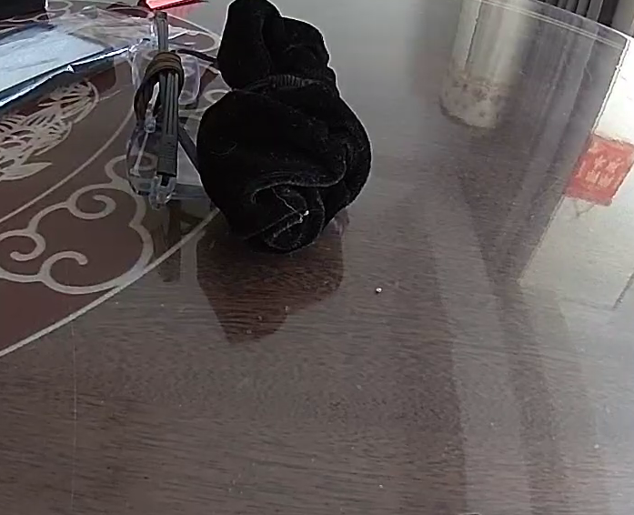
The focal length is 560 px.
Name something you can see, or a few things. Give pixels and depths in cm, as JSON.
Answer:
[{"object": "black rolled cloth", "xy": [283, 147], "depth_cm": 17.1}]

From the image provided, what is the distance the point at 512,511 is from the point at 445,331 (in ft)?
0.197

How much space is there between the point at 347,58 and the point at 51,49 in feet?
0.547

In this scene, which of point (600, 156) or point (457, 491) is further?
point (600, 156)

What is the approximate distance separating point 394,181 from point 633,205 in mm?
139

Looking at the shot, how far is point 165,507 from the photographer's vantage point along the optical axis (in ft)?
0.390

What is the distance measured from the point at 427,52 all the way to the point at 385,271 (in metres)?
0.227

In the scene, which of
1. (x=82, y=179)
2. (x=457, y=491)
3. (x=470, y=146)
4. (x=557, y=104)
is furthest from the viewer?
(x=557, y=104)

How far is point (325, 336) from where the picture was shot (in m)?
0.164

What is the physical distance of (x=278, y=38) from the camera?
0.677ft

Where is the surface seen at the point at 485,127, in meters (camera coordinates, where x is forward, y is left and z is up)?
(0.286, -0.090, 0.070)

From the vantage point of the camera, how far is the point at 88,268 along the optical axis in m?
0.172

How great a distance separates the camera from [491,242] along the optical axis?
0.213m

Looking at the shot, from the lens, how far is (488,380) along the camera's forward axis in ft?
0.534

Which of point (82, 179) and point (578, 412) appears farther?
point (82, 179)

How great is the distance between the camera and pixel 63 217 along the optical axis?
0.190 meters

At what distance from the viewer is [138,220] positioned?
192mm

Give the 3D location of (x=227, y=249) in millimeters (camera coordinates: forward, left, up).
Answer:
(185, 29, 3)
